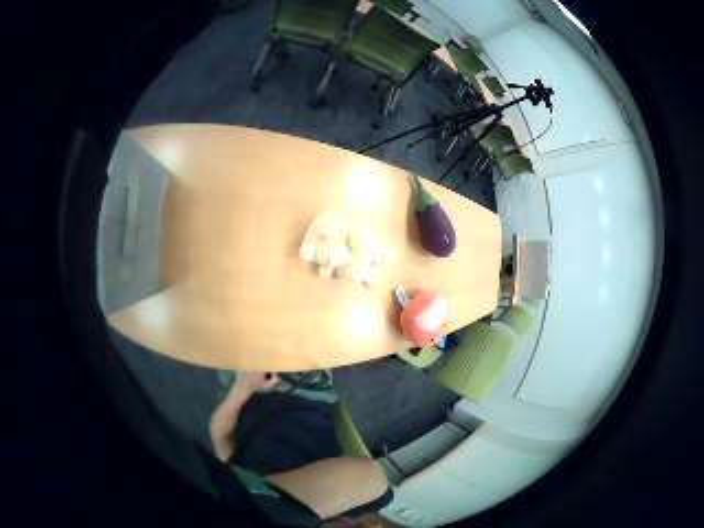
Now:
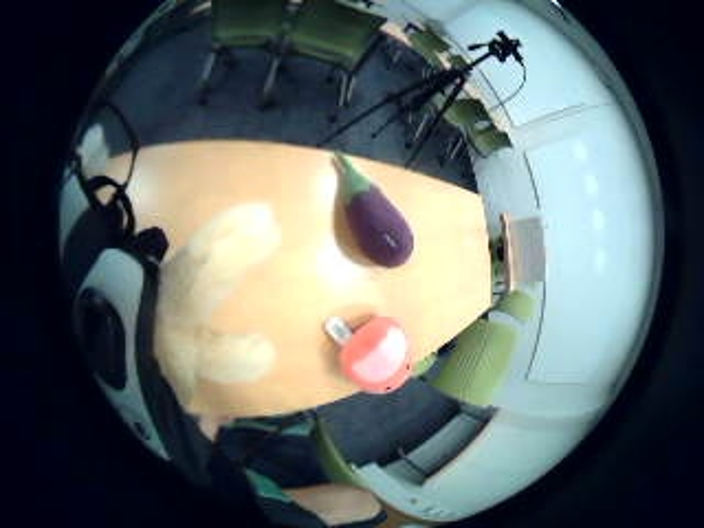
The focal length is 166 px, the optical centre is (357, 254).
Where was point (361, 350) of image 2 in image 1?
[419, 308]
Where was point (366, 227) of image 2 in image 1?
[431, 229]
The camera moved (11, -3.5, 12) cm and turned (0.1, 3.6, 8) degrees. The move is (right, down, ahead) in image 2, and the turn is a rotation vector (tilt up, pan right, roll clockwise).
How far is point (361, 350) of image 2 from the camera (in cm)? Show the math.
In image 1: (419, 308)
Lens distortion: too large to triangulate
Depth by eye ≈ 17.8 cm
